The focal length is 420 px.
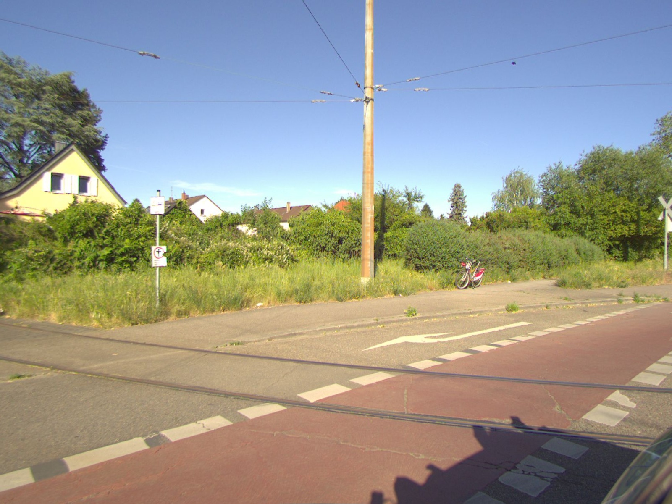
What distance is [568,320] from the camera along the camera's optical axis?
9789mm

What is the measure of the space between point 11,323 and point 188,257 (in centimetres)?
555

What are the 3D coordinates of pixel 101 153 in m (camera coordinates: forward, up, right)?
(42.72, 9.94, -24.56)

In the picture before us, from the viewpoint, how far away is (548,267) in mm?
22099

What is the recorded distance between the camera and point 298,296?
10217mm

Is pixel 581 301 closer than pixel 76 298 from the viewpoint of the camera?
No

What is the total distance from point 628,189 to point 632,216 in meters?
2.44

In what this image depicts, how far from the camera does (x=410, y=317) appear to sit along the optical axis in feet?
30.2

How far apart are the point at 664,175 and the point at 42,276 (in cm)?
4072

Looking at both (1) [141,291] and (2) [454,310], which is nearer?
(1) [141,291]

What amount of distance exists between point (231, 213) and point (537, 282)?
14.9m

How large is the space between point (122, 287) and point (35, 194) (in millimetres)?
24334

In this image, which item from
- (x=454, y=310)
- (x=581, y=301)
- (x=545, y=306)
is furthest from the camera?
(x=581, y=301)

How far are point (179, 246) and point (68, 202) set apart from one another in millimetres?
20776

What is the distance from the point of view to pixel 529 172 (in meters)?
52.6

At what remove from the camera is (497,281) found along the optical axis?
17.3 meters

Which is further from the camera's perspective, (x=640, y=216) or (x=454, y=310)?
(x=640, y=216)

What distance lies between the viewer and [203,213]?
7564cm

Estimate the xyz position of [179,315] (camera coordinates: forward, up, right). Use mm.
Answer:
(8576, -1268, -3252)

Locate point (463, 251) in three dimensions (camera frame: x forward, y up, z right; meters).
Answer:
(16.49, 0.03, 4.96)

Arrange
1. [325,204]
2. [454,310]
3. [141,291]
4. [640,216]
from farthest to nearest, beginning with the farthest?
[640,216], [325,204], [454,310], [141,291]

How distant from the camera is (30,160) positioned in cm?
3730

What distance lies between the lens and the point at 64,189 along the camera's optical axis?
94.3 feet
